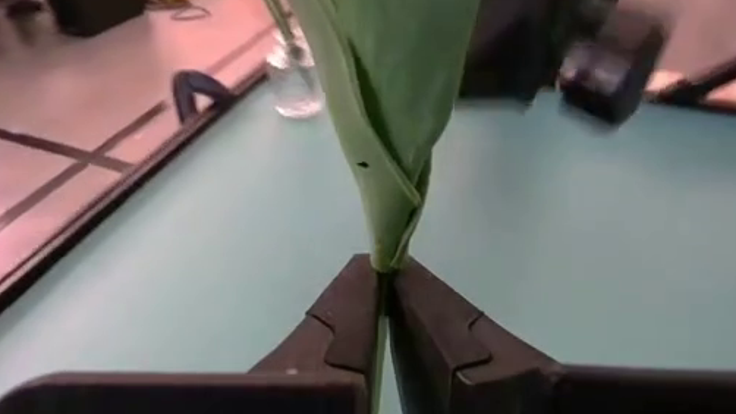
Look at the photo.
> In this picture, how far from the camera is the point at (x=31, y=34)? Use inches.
About 120.1 in.
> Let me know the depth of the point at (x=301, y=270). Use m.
About 0.406 m.
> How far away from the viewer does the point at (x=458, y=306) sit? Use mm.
About 79 mm.
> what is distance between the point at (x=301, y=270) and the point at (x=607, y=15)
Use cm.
About 29.3 cm.
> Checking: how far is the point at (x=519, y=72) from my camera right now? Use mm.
About 220 mm.
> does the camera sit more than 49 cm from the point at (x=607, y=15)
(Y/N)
N.
